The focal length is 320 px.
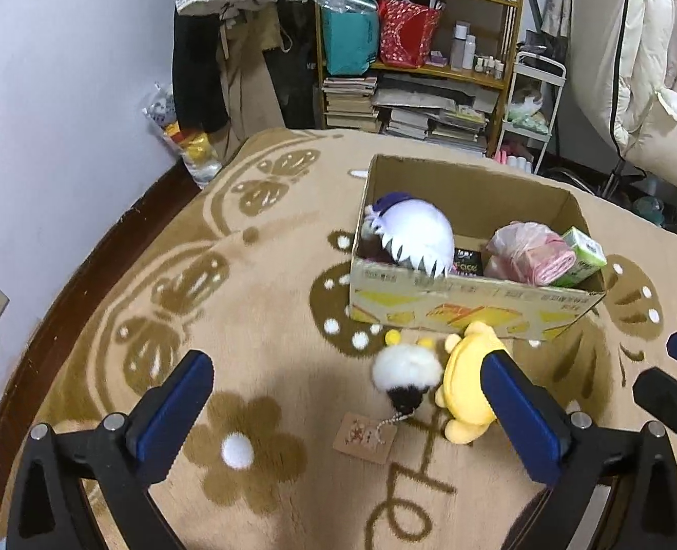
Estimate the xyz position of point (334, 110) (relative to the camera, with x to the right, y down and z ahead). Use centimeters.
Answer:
(-1.9, -62.0, 108.4)

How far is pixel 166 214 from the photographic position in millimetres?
1188

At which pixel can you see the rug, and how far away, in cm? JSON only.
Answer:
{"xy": [259, 317], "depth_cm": 33.5}

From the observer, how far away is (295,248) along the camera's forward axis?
38.6cm

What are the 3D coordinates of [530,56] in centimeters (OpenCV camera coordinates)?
(62.7, -71.0, 70.9)

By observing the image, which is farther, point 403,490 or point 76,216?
point 76,216

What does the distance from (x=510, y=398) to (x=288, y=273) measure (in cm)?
31.0

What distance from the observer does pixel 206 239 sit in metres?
0.420

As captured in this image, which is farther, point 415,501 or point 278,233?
point 278,233

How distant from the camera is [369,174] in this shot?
0.965 ft

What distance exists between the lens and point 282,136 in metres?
0.620

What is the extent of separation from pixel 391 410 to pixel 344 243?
20.6cm

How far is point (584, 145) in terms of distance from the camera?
106.7 cm

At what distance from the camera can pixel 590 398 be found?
0.836ft

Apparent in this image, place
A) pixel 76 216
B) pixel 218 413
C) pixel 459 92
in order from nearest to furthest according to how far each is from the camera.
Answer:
pixel 218 413
pixel 76 216
pixel 459 92

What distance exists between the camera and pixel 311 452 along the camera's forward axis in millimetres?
251

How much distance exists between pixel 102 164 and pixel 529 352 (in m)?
1.265

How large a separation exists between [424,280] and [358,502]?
0.200 metres
